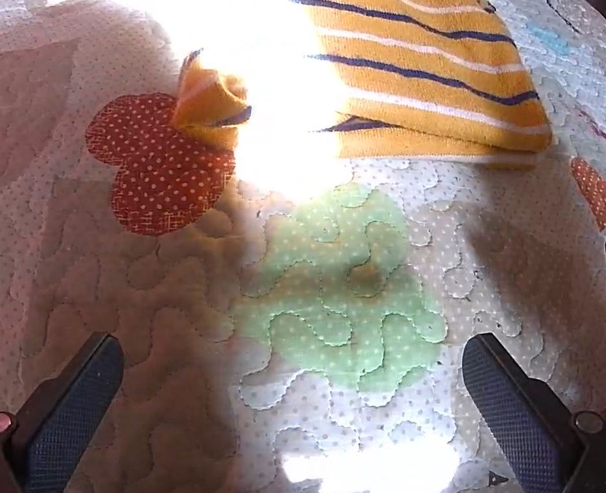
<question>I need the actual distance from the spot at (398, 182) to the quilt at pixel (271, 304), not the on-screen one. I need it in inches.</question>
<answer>roughly 3.6 in</answer>
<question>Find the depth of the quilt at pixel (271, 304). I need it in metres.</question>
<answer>0.162 m or so.</answer>
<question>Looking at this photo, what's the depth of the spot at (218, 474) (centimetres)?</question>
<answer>About 13.0 cm.</answer>
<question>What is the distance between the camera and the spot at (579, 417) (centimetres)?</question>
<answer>About 6.7 cm.</answer>
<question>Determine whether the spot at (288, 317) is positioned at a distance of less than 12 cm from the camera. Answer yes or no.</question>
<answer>No.</answer>
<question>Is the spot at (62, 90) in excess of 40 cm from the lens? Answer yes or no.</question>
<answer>No.</answer>
